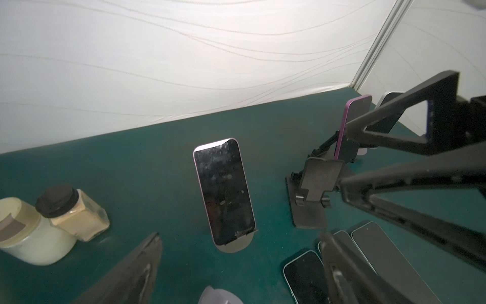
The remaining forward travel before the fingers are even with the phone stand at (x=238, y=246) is 13.9 centimetres.
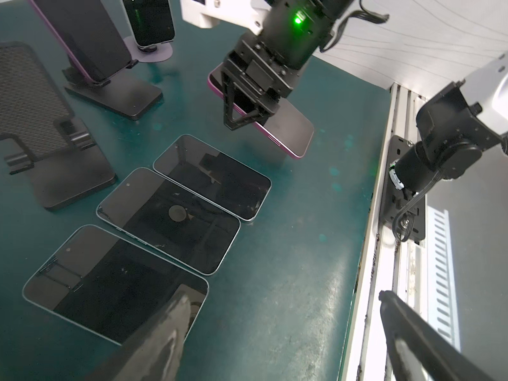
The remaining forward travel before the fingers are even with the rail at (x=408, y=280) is 13.4 centimetres.
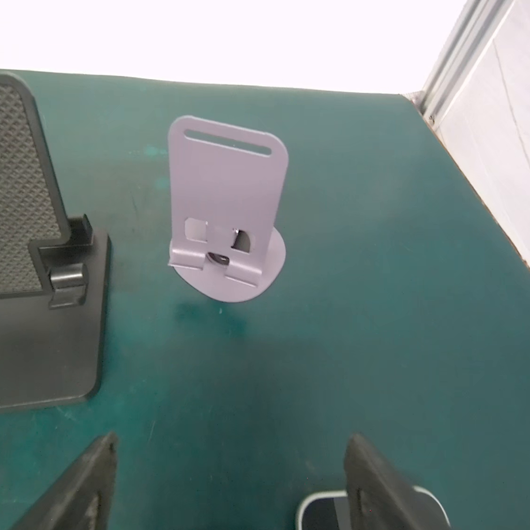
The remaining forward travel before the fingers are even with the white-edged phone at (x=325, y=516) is 2.3 centimetres.
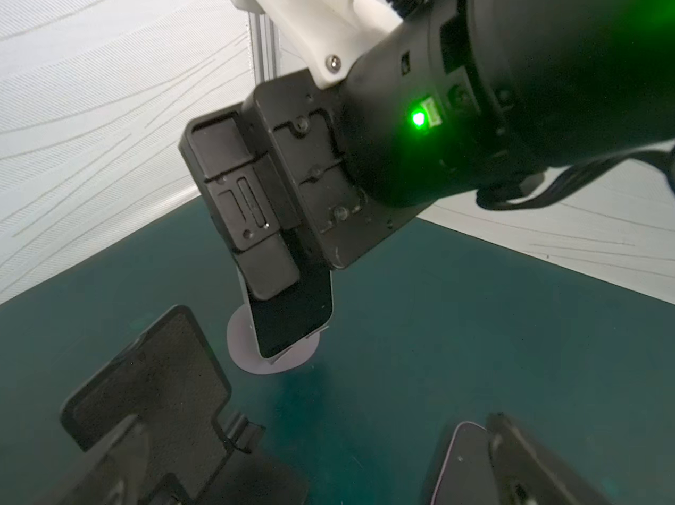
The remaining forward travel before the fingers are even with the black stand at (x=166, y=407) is 6.1 centimetres.
